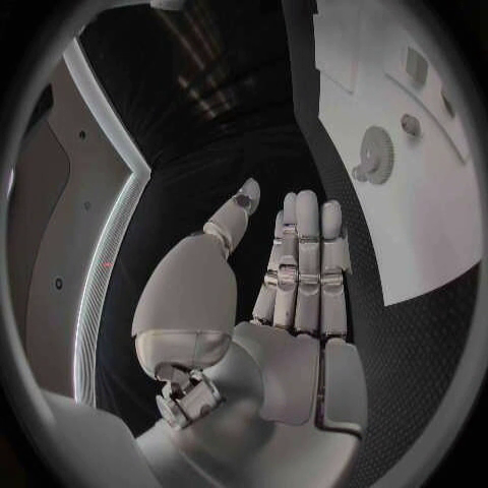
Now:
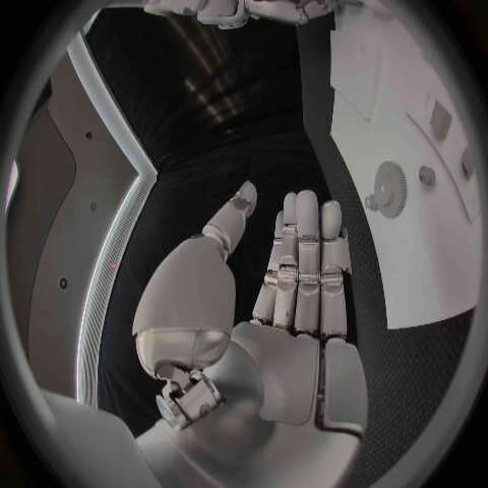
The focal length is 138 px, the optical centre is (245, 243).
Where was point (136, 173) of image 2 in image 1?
[130, 171]
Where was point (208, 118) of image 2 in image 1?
[201, 113]
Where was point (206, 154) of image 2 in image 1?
[200, 149]
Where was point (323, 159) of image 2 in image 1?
[313, 144]
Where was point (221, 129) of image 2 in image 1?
[214, 124]
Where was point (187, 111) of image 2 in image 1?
[180, 107]
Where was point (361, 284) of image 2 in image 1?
[355, 264]
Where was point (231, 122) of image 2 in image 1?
[224, 117]
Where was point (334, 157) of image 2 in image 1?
[323, 140]
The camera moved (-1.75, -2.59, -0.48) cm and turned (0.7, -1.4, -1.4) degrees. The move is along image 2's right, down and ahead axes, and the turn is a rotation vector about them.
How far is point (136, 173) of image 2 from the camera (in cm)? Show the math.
Match in image 1: (130, 171)
Lens distortion: too large to triangulate
Depth ~ 121.7 cm
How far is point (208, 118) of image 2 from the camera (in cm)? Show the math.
Match in image 1: (201, 113)
Lens distortion: too large to triangulate
Depth ~ 99.4 cm
